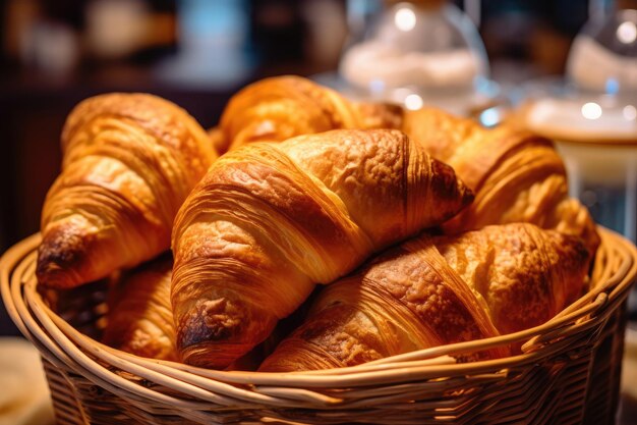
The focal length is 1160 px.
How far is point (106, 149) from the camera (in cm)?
51.1
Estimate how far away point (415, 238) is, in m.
0.462
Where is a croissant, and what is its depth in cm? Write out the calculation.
Location: (440, 297)
Endpoints: (263, 364), (586, 254)
Apparent span = sqrt((586 - 263)**2 + (364 - 254)**2) = 341 px
True span ~ 13.0 cm
Depth = focal length * true span / apparent span = 1160 * 13.0 / 341 = 44.2 cm
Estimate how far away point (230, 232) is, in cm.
44.1
